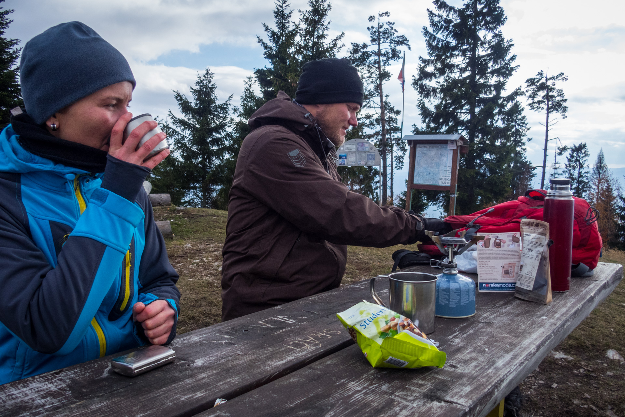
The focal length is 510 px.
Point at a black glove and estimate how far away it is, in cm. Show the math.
Pixel: (432, 228)
Opposite edges: (417, 234), (450, 224)
Span in the image = √((450 - 417)² + (234 - 224)²) = 34 px
Real span ≈ 11.1 cm
Depth = focal length × real span / span in the image = 510 × 11.1 / 34 = 166.5 cm
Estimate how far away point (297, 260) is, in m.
1.469
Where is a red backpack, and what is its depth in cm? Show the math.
Pixel: (532, 210)
Opposite edges: (445, 218), (598, 229)
Span in the image = √((598 - 445)² + (229 - 218)²) = 153 px
Real span ≈ 48.9 cm
Depth = focal length × real span / span in the image = 510 × 48.9 / 153 = 163.0 cm
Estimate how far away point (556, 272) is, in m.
1.419
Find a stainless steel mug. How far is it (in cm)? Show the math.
Pixel: (411, 297)
Opposite edges: (380, 275), (434, 316)
Span in the image = √((434 - 380)² + (316 - 275)²) = 68 px
Real span ≈ 14.2 cm
Depth = focal length × real span / span in the image = 510 × 14.2 / 68 = 106.5 cm
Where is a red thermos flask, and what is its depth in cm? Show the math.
Pixel: (560, 232)
Opposite edges: (559, 178), (561, 291)
Span in the image = √((561 - 559)² + (291 - 178)²) = 113 px
Real span ≈ 30.0 cm
Depth = focal length × real span / span in the image = 510 × 30.0 / 113 = 135.4 cm
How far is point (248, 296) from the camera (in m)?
1.446
